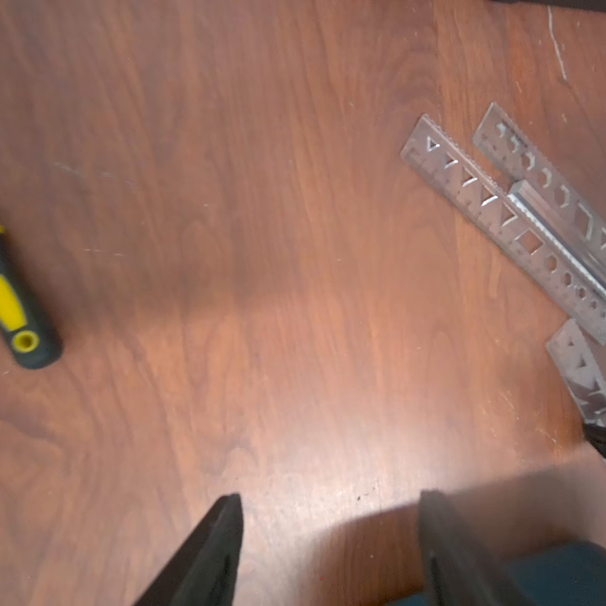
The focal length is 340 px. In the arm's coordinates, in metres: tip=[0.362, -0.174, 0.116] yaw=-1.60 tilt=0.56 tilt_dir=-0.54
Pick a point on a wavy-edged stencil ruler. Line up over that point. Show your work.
Wavy-edged stencil ruler: at (497, 211)
Going straight down, the gripper lands at: (281, 405)
Offset right in the image ≈ 0.146 m
Offset up in the image ≈ 0.112 m
Image right, in the arm's axes = (cos(yaw), sin(yaw)) = (cos(-1.60), sin(-1.60)) = (-0.029, -1.000)
Image up, in the arm's axes = (-sin(yaw), cos(yaw)) = (1.000, -0.029)
Move = offset right × image right + offset up × image up = 0.146 × (-0.029, -1.000) + 0.112 × (1.000, -0.029) = (0.108, -0.149) m
Target = tip + move = (0.362, -0.174) + (0.108, -0.149) = (0.470, -0.323) m
Length of the move = √(0.108² + (-0.149)²) = 0.184 m
Lined up before the move (within 0.02 m)? 0.184 ≥ 0.02, so no
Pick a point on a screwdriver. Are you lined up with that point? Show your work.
Screwdriver: at (26, 329)
Going straight down, the gripper lands at: (281, 405)
Offset right in the image ≈ -0.110 m
Offset up in the image ≈ 0.043 m
Image right, in the arm's axes = (cos(yaw), sin(yaw)) = (cos(-1.60), sin(-1.60)) = (-0.029, -1.000)
Image up, in the arm's axes = (-sin(yaw), cos(yaw)) = (1.000, -0.029)
Move = offset right × image right + offset up × image up = -0.110 × (-0.029, -1.000) + 0.043 × (1.000, -0.029) = (0.046, 0.109) m
Target = tip + move = (0.362, -0.174) + (0.046, 0.109) = (0.408, -0.065) m
Length of the move = √(0.046² + 0.109²) = 0.118 m
Lined up (within 0.02 m)? 0.118 ≥ 0.02, so no
